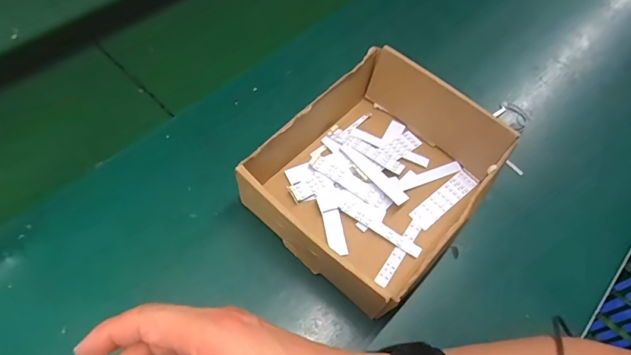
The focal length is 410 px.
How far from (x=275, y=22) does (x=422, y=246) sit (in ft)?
1.180

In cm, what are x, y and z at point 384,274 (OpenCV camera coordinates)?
(6.4, 9.0, 38.3)

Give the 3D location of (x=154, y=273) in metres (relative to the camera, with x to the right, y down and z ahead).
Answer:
(-0.143, 0.085, 0.368)

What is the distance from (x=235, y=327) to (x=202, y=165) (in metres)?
0.249

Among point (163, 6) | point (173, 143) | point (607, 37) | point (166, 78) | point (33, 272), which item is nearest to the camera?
point (33, 272)

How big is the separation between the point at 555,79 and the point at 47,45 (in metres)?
0.638

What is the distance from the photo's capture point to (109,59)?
50.9 cm

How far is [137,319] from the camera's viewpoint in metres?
0.215

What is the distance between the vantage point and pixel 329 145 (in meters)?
0.448

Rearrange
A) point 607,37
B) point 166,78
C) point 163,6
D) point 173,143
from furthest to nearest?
point 607,37
point 163,6
point 166,78
point 173,143

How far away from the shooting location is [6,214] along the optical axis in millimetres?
387

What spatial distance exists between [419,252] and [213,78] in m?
0.321

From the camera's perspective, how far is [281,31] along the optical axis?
0.558 meters

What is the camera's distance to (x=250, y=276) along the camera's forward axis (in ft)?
1.230

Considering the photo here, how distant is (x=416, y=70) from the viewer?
0.426m

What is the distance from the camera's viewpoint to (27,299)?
1.144 ft

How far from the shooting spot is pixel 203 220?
0.397 m

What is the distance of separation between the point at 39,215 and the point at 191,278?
0.160m

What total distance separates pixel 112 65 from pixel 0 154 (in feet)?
0.518

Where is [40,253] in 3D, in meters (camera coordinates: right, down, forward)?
(-0.245, 0.067, 0.369)

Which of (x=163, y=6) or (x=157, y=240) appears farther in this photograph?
(x=163, y=6)

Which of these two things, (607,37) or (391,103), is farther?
(607,37)

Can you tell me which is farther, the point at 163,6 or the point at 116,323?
the point at 163,6
